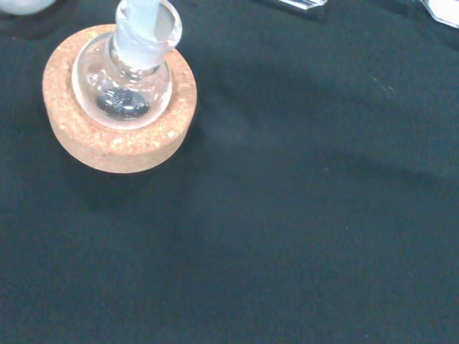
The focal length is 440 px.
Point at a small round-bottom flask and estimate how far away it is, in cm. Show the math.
Position in the image: (122, 80)
Edge pixels: (79, 54), (168, 69)
Span in pixels = √((168 − 79)² + (69 − 54)²) = 90 px
True span ≈ 4.4 cm
Distance from the camera = focal length × true span / span in pixels = 440 × 4.4 / 90 = 21.5 cm
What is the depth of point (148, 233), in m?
0.236
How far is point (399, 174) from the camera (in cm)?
29.4
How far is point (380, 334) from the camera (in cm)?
25.2
